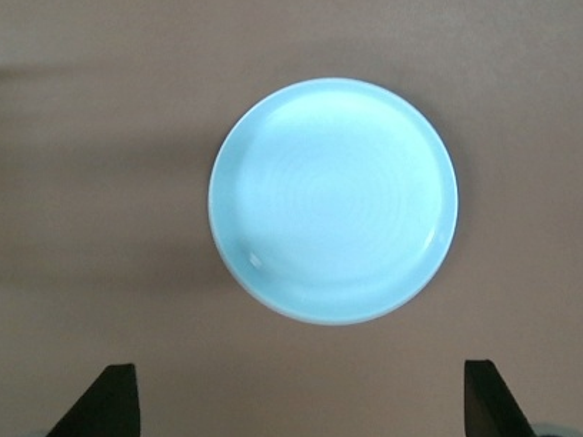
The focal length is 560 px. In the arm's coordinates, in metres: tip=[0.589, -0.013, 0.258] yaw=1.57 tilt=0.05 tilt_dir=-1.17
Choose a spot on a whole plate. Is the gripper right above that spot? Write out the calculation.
Whole plate: pixel (332, 197)
Going straight down, the gripper lands at: (337, 202)
Gap right in the picture ≈ -0.004 m
Gap up in the picture ≈ 0.003 m
Picture right, in the arm's axes = (cos(yaw), sin(yaw)) = (cos(1.57), sin(1.57)) = (0.001, 1.000)
Picture up, in the arm's axes = (-sin(yaw), cos(yaw)) = (-1.000, 0.001)
Move = gap right · picture right + gap up · picture up = -0.004 · (0.001, 1.000) + 0.003 · (-1.000, 0.001) = (-0.003, -0.004) m
New position = tip + move = (0.589, -0.013) + (-0.003, -0.004) = (0.586, -0.017) m
Length of the move = √((-0.003)² + (-0.004)²) = 0.005 m
Lined up (within 0.02 m)? 0.005 < 0.02, so yes
